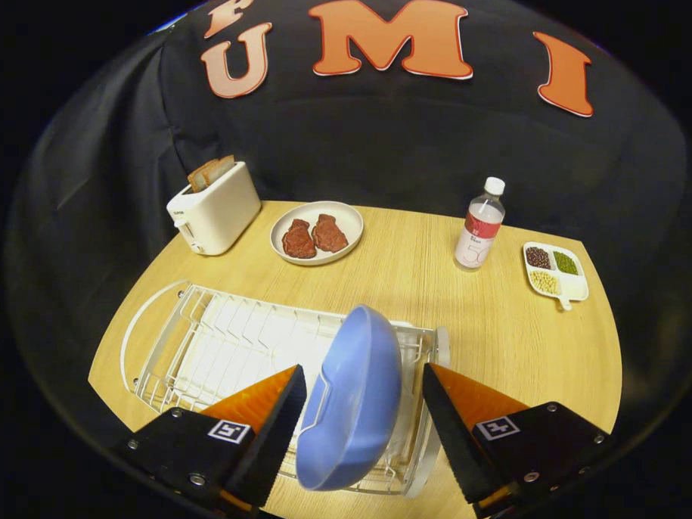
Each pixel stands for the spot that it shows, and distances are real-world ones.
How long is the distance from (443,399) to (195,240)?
1.740ft

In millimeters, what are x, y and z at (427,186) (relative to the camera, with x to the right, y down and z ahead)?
(193, -203, 549)

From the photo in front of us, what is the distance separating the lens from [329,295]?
39.7cm

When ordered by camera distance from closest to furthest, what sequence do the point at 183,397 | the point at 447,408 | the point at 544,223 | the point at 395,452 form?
1. the point at 447,408
2. the point at 395,452
3. the point at 183,397
4. the point at 544,223

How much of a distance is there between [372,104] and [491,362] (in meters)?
0.594

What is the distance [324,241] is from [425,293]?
0.217 metres

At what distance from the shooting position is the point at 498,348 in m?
0.287

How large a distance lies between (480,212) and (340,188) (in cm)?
41.8

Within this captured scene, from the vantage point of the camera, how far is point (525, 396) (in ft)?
0.719

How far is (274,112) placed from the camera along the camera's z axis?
52.1cm

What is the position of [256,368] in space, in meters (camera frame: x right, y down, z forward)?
(-0.130, 0.174, 0.304)

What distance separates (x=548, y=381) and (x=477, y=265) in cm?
25.8

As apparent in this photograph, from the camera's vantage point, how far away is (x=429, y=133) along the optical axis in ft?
1.466

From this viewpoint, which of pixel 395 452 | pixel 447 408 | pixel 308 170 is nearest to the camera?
pixel 447 408

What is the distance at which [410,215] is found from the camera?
53.2cm

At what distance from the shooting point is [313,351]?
316 millimetres

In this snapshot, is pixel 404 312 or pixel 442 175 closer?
pixel 404 312

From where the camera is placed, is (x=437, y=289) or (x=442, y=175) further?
(x=442, y=175)

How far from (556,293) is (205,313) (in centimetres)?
61.2

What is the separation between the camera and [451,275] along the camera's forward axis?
1.309 ft

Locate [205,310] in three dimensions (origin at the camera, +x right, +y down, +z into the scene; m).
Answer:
(-0.247, 0.098, 0.375)

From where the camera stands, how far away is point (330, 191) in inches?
26.39

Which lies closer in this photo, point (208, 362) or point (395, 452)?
point (395, 452)
